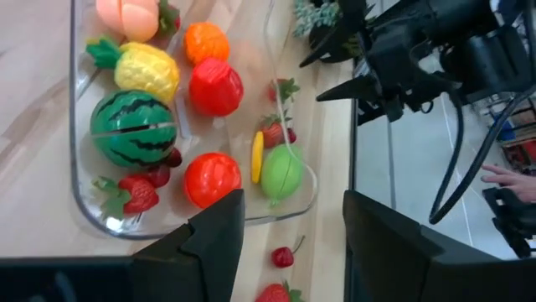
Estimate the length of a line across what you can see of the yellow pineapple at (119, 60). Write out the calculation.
Physical size ≈ 7.8 cm
Edge pixels: (87, 49), (178, 81)
Size in the image = √((178 - 87)² + (81 - 49)²) = 96 px
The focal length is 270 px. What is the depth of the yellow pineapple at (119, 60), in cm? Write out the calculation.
Distance = focal length · physical size / size in the image = 270 · 7.8 / 96 = 21.9 cm
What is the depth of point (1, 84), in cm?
19.7
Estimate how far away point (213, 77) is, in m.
0.26
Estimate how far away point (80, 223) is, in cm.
20.1
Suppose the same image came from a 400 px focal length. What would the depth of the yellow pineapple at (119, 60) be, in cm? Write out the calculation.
Distance = focal length · physical size / size in the image = 400 · 7.8 / 96 = 32.5 cm
